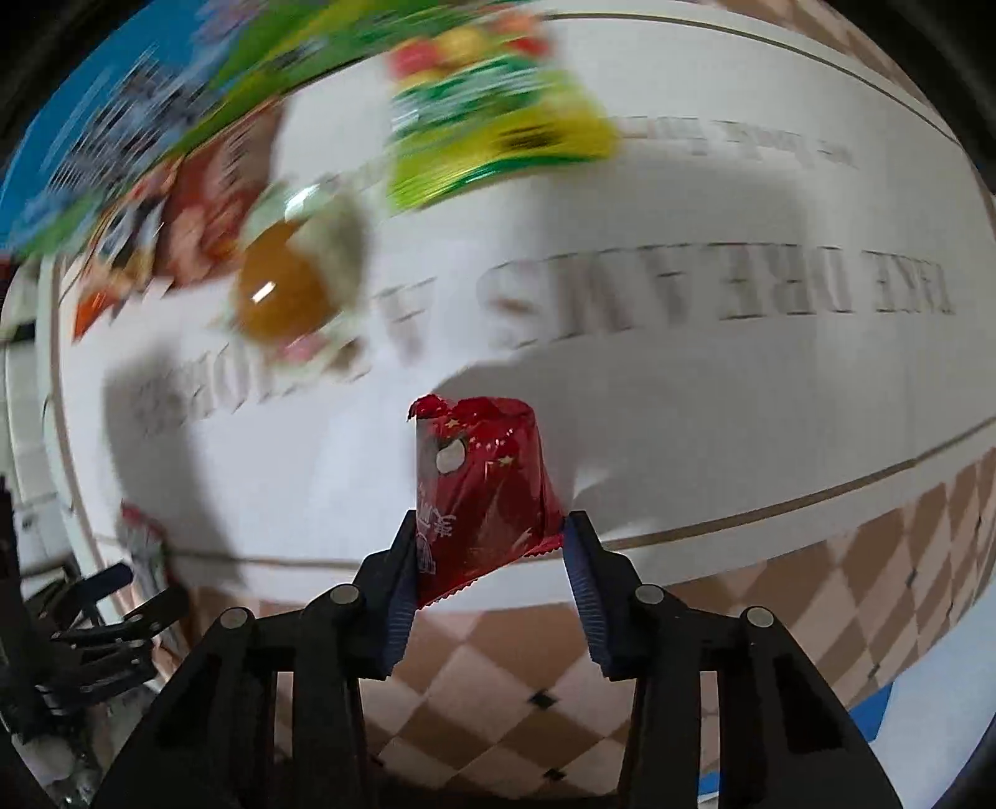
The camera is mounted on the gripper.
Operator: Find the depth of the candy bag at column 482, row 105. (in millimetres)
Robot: 96 millimetres
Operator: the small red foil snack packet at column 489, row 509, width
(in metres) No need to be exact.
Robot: 0.04 metres
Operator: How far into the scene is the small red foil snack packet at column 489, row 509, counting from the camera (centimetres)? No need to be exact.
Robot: 10 centimetres
